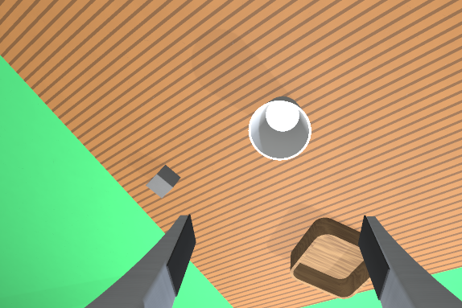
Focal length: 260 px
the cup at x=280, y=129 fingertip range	36 centimetres.
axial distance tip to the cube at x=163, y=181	32 centimetres.
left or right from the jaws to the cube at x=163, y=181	Left.
